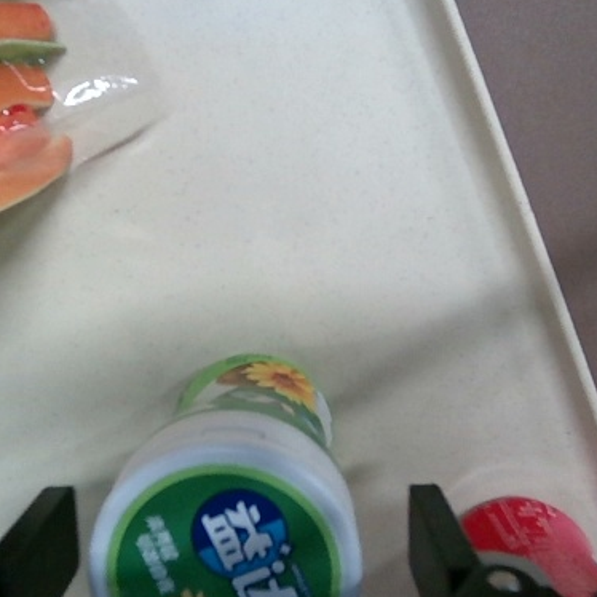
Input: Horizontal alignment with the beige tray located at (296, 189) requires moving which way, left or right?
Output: right
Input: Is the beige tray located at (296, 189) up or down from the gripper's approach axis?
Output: up
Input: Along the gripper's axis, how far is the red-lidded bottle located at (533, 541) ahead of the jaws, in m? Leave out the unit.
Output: 0.026
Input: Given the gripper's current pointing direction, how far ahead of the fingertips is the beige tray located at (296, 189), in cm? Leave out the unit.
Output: 5.0
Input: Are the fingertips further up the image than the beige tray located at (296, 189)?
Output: no
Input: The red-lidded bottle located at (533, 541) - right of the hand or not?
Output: yes
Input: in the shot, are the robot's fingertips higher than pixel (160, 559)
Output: yes
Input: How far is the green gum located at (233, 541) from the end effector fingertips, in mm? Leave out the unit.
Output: 36
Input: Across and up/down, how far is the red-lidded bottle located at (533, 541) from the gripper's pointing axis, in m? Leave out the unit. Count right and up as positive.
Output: 0.084, -0.028
